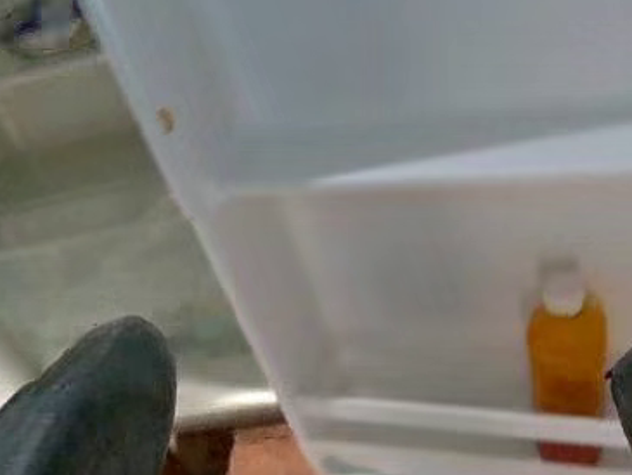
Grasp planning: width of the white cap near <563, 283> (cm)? 3.0 cm
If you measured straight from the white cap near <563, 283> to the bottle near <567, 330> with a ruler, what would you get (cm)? 3.9 cm
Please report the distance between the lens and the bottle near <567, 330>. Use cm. 51.5 cm
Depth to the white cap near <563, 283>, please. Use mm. 496 mm
